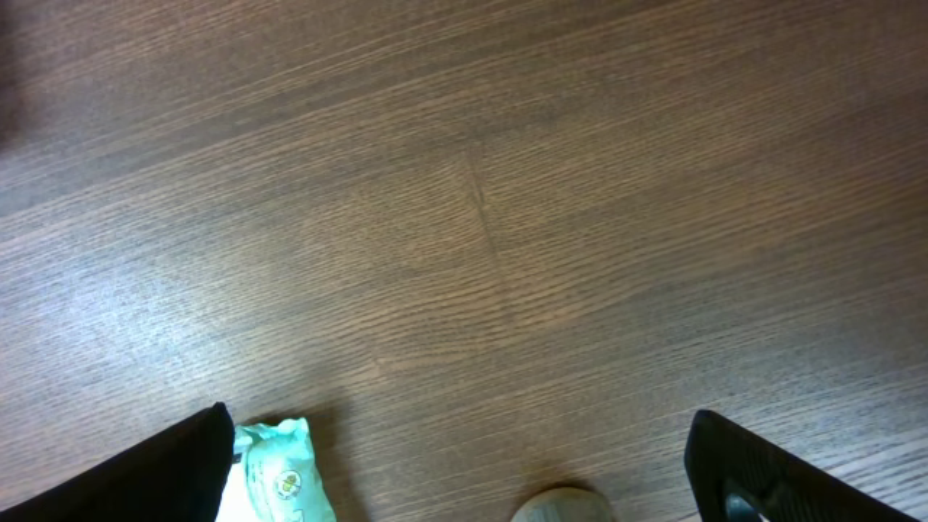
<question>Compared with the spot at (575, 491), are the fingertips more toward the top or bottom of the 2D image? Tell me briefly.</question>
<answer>The fingertips are nearer the top of the 2D image than the spot at (575, 491).</answer>
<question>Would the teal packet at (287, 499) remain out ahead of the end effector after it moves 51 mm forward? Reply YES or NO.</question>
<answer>YES</answer>
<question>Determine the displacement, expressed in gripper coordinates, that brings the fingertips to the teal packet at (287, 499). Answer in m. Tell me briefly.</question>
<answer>Shift 0.080 m left, 0.119 m down and 0.078 m forward.</answer>
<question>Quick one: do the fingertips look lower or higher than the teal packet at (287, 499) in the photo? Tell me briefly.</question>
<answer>In the photo, the fingertips appear higher than the teal packet at (287, 499).</answer>
